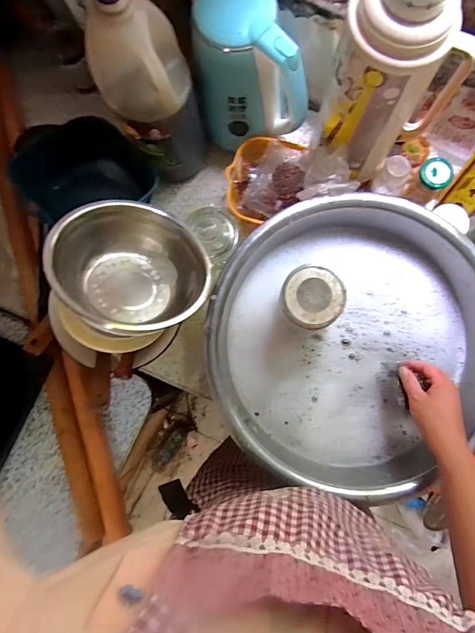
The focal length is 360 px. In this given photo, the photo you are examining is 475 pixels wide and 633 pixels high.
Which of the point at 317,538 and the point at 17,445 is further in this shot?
the point at 17,445

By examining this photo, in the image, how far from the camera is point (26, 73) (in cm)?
70.1

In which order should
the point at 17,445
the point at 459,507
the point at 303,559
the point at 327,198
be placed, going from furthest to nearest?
the point at 17,445, the point at 327,198, the point at 459,507, the point at 303,559

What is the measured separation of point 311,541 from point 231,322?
0.318 m

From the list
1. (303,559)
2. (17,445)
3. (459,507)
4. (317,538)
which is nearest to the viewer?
(303,559)

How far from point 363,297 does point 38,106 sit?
0.689m

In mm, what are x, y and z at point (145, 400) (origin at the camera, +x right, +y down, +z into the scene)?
(-151, 141, 615)

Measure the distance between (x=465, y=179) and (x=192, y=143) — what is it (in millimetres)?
448

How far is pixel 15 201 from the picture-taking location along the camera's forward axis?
0.626 metres

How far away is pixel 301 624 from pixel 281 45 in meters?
0.568

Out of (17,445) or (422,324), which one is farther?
(17,445)

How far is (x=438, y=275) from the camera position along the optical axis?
1.777 feet

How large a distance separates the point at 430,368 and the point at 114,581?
16.60 inches

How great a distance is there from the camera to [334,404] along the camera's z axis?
0.536 metres

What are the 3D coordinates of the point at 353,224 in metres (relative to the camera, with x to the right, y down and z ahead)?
(0.180, -0.140, 0.535)

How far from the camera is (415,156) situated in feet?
1.899

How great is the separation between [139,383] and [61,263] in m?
0.254

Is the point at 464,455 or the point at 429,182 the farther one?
the point at 429,182

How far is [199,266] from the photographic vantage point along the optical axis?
50.2 centimetres

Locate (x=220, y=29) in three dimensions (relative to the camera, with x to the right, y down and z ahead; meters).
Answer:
(-0.018, -0.357, 0.448)

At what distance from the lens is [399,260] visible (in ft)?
1.785

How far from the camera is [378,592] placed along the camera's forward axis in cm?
23.6

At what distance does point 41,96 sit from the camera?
719mm
